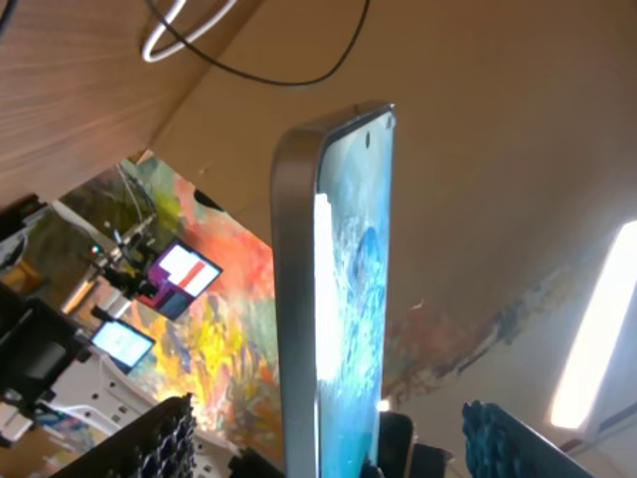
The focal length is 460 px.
(1) Find the gripper-frame vertical offset from the pointing axis to the phone near (314, 269). Answer in millimeters. Answer in a sentence.
Solution: Offset is 38 mm up.
(2) Which way, and how far, should the hand shift sideways to be centered on the phone near (314, 269), in millimeters? Answer in a sentence.
Solution: It's 3 mm left.
